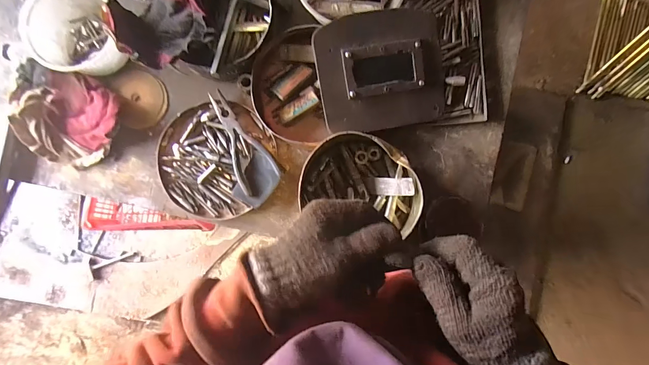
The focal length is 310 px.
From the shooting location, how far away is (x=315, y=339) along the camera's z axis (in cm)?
23.8

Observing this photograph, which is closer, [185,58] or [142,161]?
[185,58]

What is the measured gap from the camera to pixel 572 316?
1.20 m

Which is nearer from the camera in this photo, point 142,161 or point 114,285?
point 142,161

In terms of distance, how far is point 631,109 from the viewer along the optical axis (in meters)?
1.12

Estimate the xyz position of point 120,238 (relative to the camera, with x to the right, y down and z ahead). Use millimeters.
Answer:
(-781, 218, 1229)

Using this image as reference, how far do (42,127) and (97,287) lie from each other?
89.6cm

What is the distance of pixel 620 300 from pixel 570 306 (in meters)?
0.17

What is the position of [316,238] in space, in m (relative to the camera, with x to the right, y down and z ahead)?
(-0.006, 0.048, 0.268)

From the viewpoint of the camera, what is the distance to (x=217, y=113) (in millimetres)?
538

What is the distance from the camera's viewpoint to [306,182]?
1.742ft

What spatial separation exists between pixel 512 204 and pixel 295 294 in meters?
1.16

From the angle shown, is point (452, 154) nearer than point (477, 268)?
No

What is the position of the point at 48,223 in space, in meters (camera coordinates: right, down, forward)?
(-1.006, 0.149, 1.183)

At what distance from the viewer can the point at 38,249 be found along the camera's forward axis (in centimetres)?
118.4

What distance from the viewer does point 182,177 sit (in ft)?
1.81

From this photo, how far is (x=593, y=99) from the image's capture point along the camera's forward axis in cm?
112.9

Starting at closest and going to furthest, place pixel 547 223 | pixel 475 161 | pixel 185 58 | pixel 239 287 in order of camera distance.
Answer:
1. pixel 239 287
2. pixel 185 58
3. pixel 475 161
4. pixel 547 223

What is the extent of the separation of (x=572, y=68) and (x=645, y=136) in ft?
1.29

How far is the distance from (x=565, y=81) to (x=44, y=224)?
1985 mm

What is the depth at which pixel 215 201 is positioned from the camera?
552 millimetres

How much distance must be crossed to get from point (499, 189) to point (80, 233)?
1.59 meters

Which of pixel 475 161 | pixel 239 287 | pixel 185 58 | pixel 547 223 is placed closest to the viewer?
pixel 239 287
